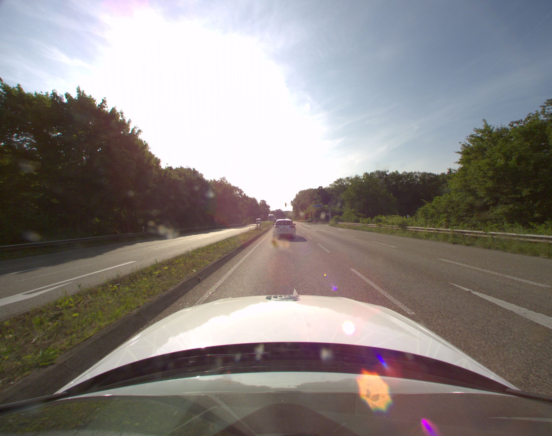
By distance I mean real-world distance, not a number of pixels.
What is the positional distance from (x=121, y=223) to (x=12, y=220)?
49.0ft

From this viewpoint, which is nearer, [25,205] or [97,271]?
[97,271]

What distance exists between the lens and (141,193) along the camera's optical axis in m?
28.6

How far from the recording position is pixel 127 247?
13.8m

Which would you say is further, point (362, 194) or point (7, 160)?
point (362, 194)

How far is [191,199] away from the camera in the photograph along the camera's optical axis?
39196 millimetres

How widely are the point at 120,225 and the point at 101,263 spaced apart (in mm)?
27733

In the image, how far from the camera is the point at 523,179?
11837 millimetres

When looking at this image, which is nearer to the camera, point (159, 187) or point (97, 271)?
point (97, 271)

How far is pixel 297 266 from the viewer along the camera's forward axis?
21.4 feet

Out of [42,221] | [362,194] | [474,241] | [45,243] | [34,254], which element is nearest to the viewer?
[474,241]

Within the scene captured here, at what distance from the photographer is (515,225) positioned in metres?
9.65

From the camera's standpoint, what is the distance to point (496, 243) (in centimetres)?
937

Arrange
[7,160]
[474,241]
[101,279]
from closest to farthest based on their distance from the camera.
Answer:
[101,279], [474,241], [7,160]

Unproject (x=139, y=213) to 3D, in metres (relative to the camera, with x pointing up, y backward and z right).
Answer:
(0.45, -30.27, -20.52)

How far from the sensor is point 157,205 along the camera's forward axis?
33.5 metres

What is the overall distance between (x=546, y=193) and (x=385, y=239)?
7815 millimetres

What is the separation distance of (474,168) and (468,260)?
8828mm

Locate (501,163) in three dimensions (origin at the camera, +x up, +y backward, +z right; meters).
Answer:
(2.78, -10.95, 11.74)

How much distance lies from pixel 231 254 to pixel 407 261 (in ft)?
21.3

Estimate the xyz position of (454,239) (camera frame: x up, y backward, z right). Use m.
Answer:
(-1.26, -11.47, 9.70)

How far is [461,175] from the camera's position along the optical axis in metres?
15.0

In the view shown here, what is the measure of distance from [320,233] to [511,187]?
13641 mm
